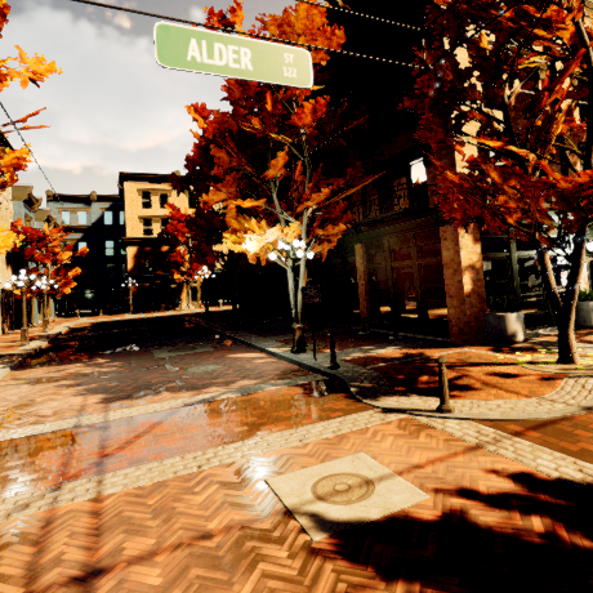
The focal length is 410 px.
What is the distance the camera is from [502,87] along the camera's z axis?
8.02m

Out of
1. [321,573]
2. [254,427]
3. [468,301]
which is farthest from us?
[468,301]

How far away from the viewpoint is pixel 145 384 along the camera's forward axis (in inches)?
428

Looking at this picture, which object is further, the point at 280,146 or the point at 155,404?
the point at 280,146

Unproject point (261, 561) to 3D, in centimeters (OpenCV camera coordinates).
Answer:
(-29, 220, 377)

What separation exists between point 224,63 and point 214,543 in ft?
15.5

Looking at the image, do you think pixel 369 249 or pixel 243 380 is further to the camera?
pixel 369 249

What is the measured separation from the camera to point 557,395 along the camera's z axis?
717 centimetres

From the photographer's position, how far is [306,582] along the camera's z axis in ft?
11.4

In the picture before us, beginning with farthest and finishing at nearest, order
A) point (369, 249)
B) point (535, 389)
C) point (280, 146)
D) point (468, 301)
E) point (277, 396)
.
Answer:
point (369, 249), point (280, 146), point (468, 301), point (277, 396), point (535, 389)

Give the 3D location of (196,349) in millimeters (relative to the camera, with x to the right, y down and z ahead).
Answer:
(-3714, 1908, 15987)

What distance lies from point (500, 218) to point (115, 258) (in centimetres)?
5354

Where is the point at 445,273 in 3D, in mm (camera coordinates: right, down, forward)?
(4523, -729, 12304)

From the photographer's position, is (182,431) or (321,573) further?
(182,431)

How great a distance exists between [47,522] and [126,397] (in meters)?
5.12

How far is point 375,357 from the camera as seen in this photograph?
442 inches

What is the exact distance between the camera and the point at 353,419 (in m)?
6.97

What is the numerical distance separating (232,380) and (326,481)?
19.0 ft

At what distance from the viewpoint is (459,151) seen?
8530mm

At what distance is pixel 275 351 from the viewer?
1336 cm

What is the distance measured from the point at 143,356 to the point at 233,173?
7.37 m

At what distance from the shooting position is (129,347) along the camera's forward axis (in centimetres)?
1834

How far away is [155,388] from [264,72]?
8.14 metres
